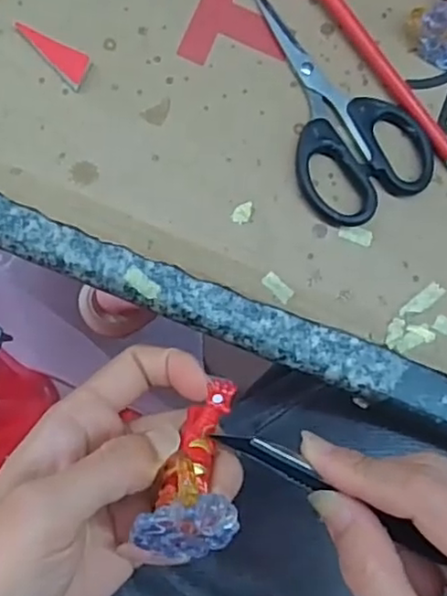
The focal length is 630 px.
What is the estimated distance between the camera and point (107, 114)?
291mm

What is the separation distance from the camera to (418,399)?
310 millimetres

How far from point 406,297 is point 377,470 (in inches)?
4.62

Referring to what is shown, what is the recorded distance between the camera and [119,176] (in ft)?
0.949

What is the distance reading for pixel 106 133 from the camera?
0.290 meters

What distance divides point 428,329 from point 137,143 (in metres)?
0.163

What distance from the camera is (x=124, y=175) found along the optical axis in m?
0.290

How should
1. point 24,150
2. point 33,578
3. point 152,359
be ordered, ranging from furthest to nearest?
point 24,150 → point 152,359 → point 33,578

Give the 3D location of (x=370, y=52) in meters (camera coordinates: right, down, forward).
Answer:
(0.072, -0.121, 0.313)

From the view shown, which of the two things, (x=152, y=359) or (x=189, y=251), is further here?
(x=189, y=251)

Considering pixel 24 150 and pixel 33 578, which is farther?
pixel 24 150

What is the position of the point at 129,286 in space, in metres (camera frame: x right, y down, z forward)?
(-0.044, -0.006, 0.292)

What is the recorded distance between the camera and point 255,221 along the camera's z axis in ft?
0.980

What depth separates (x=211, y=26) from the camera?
30.7cm

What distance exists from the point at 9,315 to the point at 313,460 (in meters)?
0.782

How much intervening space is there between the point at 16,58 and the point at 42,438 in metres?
0.177

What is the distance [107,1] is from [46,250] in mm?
124

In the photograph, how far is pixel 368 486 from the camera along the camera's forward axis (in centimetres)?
21.2

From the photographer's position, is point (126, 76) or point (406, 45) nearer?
point (126, 76)

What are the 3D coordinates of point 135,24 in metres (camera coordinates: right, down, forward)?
(-0.043, -0.132, 0.300)

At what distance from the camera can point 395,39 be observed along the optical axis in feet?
1.063

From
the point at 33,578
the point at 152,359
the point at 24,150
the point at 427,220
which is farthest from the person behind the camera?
the point at 427,220

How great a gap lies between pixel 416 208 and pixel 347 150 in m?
0.046
